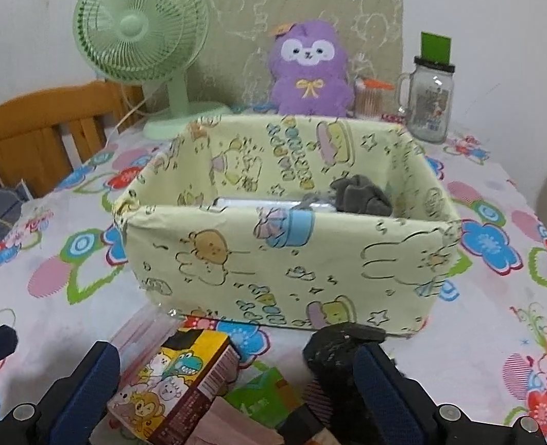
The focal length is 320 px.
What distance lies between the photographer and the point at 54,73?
2.009ft

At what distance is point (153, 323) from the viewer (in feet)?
0.68

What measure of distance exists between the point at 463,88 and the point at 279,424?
683mm

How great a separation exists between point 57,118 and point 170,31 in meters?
0.51

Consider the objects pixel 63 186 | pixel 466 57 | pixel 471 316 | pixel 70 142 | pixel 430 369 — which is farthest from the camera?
pixel 70 142

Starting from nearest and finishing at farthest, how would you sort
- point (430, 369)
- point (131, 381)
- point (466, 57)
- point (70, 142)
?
point (131, 381), point (430, 369), point (466, 57), point (70, 142)

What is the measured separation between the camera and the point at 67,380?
0.235 ft

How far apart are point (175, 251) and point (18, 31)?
90.0cm

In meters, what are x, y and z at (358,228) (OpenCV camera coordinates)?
(0.040, 0.002, 0.148)

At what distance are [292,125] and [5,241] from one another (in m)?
0.38

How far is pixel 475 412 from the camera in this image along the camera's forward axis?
149mm

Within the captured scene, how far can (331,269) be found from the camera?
6.52 inches

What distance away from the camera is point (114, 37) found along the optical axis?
364 mm

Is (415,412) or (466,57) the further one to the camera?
(466,57)

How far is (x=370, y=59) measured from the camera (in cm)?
54.9

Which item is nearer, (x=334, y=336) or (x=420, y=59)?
(x=334, y=336)

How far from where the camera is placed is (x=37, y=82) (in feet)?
2.05

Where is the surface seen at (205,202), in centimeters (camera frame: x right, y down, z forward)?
(-6.4, -2.0, 29.6)

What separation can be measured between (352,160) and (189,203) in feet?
0.49

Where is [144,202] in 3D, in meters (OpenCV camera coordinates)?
(-0.081, -0.014, 0.190)

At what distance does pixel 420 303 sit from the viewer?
0.578ft

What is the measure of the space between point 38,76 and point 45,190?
384 millimetres
